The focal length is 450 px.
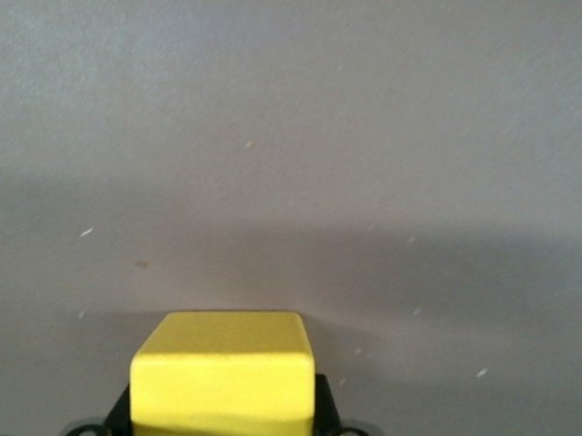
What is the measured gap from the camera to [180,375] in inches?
4.58

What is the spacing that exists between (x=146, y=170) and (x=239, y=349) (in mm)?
74

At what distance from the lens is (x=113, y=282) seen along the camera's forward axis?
164 mm

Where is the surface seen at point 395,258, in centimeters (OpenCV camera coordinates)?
(3.8, 1.5, 16.6)

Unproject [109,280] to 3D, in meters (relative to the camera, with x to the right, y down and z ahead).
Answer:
(-0.068, 0.023, 0.164)

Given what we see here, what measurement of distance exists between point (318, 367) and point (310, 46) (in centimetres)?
11.6

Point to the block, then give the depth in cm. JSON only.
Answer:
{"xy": [221, 391], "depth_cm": 11.7}

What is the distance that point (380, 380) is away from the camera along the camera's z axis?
0.563 feet

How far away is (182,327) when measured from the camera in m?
0.145

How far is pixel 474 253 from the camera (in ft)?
0.546

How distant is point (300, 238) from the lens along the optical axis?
0.538ft

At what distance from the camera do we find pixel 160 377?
116 mm

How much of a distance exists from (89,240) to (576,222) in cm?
17.6

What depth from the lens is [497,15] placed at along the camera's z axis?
15.6 cm

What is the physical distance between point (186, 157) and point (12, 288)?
84 millimetres
